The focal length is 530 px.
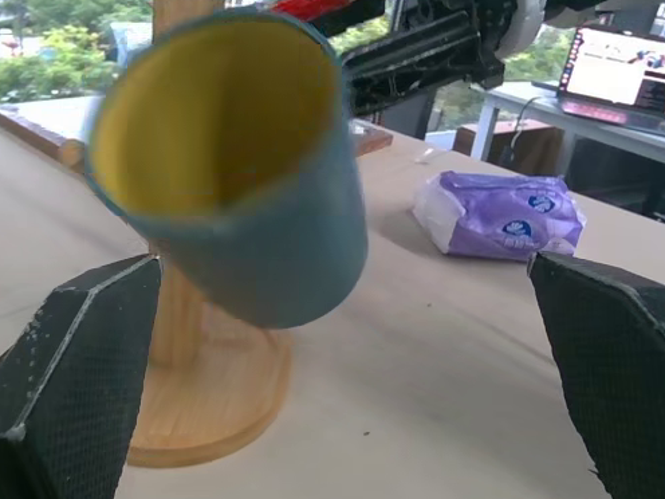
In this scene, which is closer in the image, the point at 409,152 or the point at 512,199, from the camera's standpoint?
the point at 512,199

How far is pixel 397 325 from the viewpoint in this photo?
1.095 feet

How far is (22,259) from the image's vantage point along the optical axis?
329 millimetres

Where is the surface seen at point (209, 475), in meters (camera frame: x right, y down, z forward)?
(-0.051, 0.093, 0.216)

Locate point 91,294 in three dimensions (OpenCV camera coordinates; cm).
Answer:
(-3.3, 0.6, 7.1)

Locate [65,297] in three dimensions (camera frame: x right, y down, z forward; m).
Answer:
(-0.037, 0.007, 0.070)

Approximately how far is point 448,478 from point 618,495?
0.172 meters

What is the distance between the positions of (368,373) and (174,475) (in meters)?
0.115

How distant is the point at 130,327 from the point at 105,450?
0.019 metres

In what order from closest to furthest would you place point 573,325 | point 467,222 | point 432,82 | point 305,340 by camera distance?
point 573,325 → point 432,82 → point 305,340 → point 467,222

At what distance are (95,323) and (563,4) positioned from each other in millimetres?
240

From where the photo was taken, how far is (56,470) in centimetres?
5.9

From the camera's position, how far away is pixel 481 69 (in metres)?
0.236

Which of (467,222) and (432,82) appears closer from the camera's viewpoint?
(432,82)

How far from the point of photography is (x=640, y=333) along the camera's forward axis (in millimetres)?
72

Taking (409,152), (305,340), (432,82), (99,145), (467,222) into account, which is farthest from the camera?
(409,152)

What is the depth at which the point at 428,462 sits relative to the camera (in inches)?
9.46

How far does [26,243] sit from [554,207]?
39.5 centimetres

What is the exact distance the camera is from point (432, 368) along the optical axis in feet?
0.986

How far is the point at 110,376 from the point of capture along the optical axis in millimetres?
73

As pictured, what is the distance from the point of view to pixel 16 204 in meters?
0.396

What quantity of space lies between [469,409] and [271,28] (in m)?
0.206
